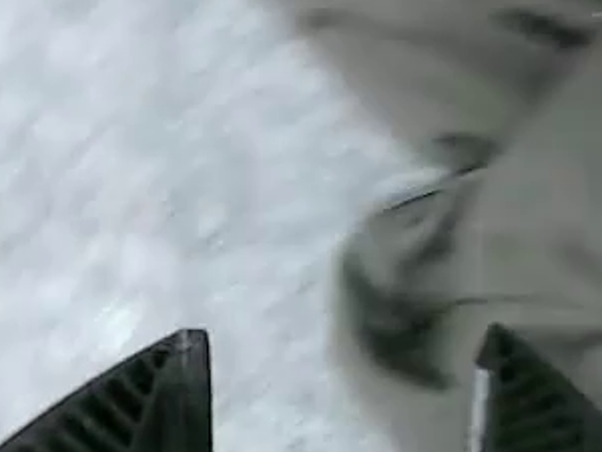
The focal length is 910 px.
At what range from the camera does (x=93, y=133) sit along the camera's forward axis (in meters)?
0.263

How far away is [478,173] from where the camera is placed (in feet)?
0.822

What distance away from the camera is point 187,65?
0.258m

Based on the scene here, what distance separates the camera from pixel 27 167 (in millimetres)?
265

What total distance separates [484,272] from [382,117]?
0.167ft

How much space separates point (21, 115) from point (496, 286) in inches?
5.64

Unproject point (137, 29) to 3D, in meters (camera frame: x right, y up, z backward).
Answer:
(-0.047, 0.056, -0.258)

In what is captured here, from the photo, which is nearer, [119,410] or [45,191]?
[119,410]

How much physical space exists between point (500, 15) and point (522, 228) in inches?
2.34

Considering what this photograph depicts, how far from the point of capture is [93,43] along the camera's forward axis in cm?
26.0

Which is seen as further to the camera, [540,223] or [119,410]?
[540,223]

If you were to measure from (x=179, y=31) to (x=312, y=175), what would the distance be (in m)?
0.056

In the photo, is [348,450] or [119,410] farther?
[348,450]

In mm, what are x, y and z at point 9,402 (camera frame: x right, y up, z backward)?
(-89, -54, -274)

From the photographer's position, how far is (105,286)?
10.54 inches

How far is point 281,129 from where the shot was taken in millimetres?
258

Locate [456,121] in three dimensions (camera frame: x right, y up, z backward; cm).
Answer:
(4.3, 2.9, -25.5)

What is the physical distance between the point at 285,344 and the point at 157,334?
0.038 meters

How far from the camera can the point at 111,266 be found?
10.50 inches

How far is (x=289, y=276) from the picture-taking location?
0.864 feet

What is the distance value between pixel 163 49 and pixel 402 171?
7.6cm
